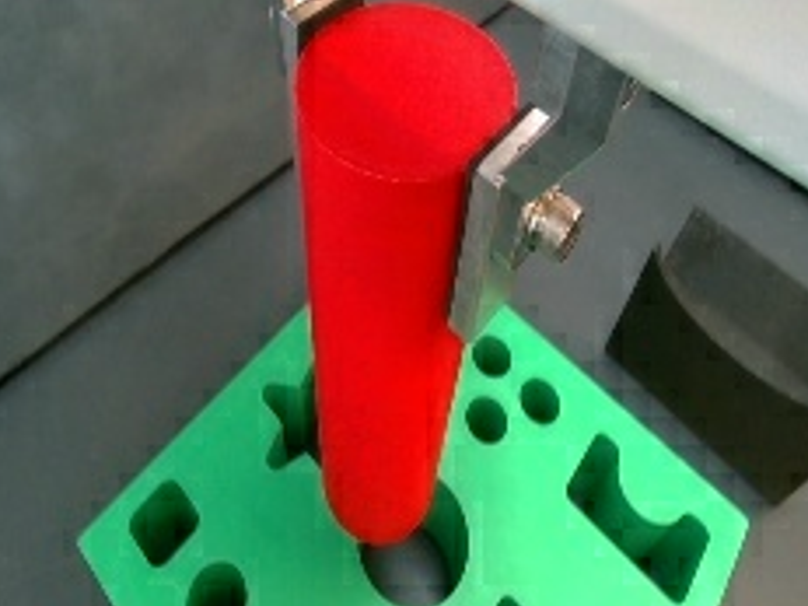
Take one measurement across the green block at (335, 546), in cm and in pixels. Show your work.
Real span ≈ 30.9 cm
Edges: (82, 546), (739, 546)
Span in pixels = 739 − 82 = 657 px
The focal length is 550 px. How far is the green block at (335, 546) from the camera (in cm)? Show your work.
Depth = focal length × real span / span in pixels = 550 × 30.9 / 657 = 25.9 cm
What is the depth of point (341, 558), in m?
0.250
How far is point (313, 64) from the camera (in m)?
0.125
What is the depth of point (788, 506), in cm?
32.2
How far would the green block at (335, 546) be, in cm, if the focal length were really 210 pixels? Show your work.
Depth = focal length × real span / span in pixels = 210 × 30.9 / 657 = 9.9 cm
